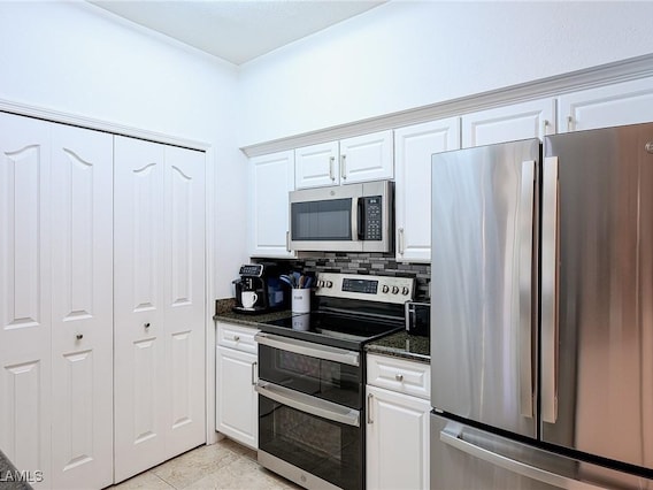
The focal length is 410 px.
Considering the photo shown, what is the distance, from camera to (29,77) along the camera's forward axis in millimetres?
2050

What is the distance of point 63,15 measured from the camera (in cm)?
214

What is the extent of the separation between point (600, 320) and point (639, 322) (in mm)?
97

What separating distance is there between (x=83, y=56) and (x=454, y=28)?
1.96 m

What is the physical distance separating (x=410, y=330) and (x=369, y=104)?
1277 mm

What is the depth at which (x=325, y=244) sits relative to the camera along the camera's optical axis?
251 cm

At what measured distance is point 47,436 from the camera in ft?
6.90

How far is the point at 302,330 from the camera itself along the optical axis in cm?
228

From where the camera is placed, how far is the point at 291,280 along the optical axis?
2941 mm

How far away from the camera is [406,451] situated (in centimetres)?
187

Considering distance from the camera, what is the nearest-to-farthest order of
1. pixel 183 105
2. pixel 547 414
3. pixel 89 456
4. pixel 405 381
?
1. pixel 547 414
2. pixel 405 381
3. pixel 89 456
4. pixel 183 105

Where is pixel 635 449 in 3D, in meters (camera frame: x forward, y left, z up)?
(1.21, -0.92, -0.61)

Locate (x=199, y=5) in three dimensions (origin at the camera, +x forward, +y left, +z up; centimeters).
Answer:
(225, 70, 132)

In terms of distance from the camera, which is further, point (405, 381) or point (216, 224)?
point (216, 224)

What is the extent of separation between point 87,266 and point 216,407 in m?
1.30

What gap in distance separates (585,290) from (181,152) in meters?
2.38

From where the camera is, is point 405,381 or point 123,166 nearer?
point 405,381

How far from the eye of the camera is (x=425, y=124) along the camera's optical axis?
2.15m

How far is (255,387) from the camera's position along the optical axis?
2.47 meters

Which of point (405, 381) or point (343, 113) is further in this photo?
point (343, 113)

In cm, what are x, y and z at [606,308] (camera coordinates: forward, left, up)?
(125, -87, -20)

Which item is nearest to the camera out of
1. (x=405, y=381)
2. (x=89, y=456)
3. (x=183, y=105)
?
(x=405, y=381)

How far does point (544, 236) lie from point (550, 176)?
20 cm
